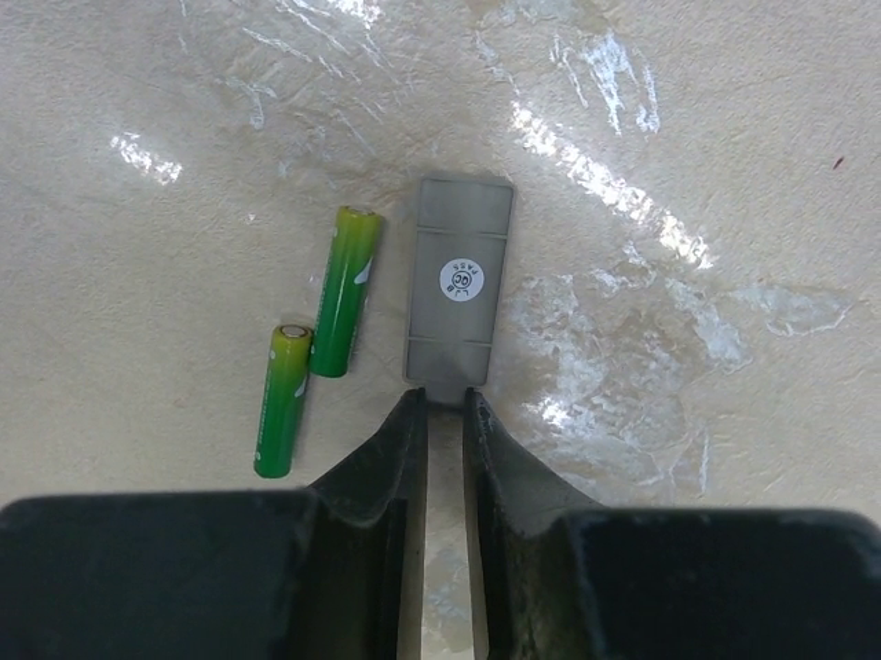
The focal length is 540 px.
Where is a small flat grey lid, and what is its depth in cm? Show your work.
Pixel: (463, 296)
Endpoints: (446, 404), (468, 177)
Span in pixels = √((468 - 446)² + (404 - 177)²) = 228 px
True span ≈ 6.0 cm
Depth = focal length · true span / span in pixels = 540 · 6.0 / 228 = 14.2 cm
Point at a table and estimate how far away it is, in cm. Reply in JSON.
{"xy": [661, 165], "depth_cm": 13.0}
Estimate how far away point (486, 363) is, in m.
0.14
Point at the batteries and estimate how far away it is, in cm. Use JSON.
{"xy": [342, 292], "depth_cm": 13.1}
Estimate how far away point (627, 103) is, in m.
0.12
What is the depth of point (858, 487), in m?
0.16
